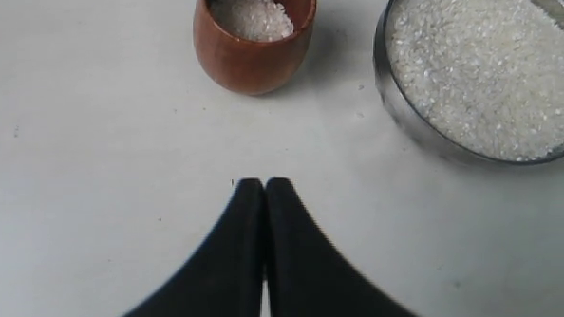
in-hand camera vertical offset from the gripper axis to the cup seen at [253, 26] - 0.3 centimeters up
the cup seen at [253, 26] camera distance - 30.9 centimeters
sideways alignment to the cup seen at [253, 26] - 0.5 centimeters to the left
